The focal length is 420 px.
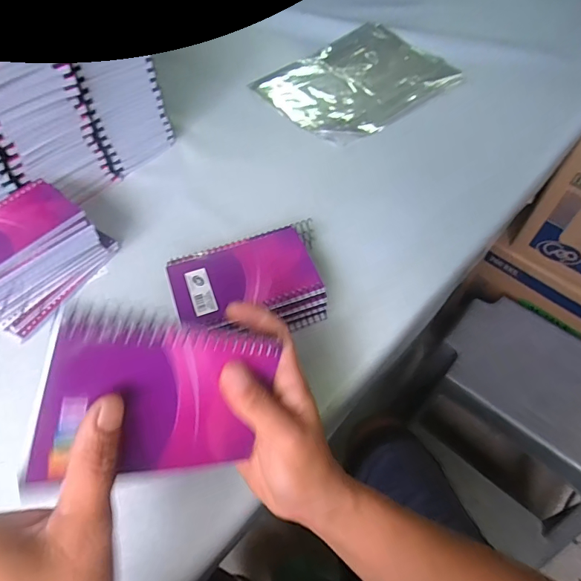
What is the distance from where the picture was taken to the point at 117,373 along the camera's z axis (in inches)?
8.03

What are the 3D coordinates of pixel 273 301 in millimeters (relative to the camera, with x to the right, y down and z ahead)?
(-15, 10, 372)

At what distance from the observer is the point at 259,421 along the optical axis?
0.244 metres

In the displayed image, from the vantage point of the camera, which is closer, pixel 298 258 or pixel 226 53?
pixel 298 258

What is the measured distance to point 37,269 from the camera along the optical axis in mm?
396

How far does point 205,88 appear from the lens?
2.048 feet

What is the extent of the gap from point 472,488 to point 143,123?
92.6cm

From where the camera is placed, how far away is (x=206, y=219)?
491 mm

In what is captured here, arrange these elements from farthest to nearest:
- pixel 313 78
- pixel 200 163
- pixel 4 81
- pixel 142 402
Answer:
pixel 313 78 → pixel 200 163 → pixel 4 81 → pixel 142 402

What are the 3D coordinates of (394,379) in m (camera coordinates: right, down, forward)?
(0.239, 0.204, 0.965)

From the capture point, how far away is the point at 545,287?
861 mm

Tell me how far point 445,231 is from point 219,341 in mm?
395

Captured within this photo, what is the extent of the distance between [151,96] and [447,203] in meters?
0.392

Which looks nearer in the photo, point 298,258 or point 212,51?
point 298,258

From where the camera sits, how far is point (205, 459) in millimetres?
245

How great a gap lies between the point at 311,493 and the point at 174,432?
8.8 centimetres

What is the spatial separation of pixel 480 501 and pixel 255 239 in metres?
0.808

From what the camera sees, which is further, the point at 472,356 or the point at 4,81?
the point at 472,356

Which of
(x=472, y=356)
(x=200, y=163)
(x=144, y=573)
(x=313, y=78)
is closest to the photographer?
(x=144, y=573)

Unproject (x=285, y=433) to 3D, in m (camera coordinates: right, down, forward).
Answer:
(-0.003, 0.083, 0.243)

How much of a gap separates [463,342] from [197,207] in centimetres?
59.3

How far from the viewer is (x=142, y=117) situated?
20.25 inches

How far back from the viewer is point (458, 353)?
0.827 meters
